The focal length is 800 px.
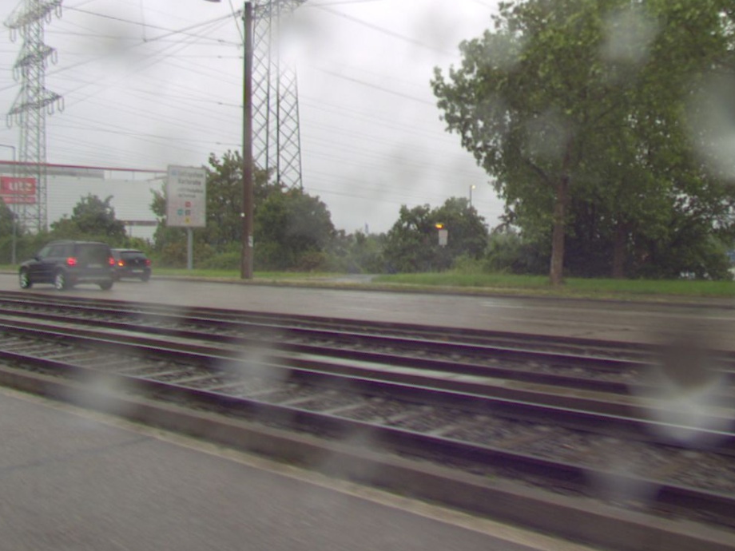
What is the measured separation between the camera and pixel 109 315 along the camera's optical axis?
1863 cm

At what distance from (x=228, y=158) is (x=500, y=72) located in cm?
3447

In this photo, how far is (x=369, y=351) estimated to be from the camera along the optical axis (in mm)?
12273

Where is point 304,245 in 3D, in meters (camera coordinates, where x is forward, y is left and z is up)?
(50.10, 3.80, 1.86)

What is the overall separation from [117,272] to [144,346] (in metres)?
14.8

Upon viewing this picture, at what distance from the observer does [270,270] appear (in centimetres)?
5084

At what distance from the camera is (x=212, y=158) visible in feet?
200

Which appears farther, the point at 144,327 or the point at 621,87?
the point at 621,87

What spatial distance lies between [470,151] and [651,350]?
19156 millimetres

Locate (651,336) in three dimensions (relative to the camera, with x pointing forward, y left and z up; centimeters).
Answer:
(1267, -463, -97)

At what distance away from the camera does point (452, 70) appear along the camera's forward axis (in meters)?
30.0

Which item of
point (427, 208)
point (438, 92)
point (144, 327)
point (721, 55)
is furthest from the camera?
point (427, 208)

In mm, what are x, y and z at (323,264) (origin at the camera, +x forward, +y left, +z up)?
(49529, 2589, 676)

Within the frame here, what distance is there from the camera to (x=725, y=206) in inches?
1563

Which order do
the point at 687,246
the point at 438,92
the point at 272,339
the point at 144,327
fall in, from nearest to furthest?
the point at 272,339, the point at 144,327, the point at 438,92, the point at 687,246

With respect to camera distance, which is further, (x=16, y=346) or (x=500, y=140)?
(x=500, y=140)

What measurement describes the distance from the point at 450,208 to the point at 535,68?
40.5 m

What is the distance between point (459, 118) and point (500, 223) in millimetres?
15447

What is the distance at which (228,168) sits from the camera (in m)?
59.3

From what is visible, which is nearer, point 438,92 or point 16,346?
point 16,346

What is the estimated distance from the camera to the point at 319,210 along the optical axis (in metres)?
50.8

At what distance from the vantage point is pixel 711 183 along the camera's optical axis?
37192 mm

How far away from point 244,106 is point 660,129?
17.7 m
